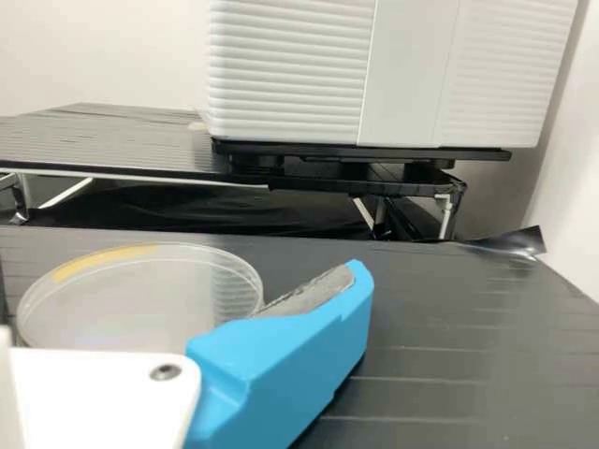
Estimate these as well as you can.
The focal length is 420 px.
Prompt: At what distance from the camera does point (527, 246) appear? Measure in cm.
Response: Somewhere near 24.4 cm.

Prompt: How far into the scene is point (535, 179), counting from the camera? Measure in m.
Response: Roughly 0.432 m from the viewpoint.

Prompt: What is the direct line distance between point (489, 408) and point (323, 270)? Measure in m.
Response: roughly 0.102 m

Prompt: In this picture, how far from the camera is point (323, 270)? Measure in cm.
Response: I'd say 21.5 cm.

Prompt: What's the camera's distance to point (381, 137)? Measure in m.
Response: About 0.367 m from the camera.

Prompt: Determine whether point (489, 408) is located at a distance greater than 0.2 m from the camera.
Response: no

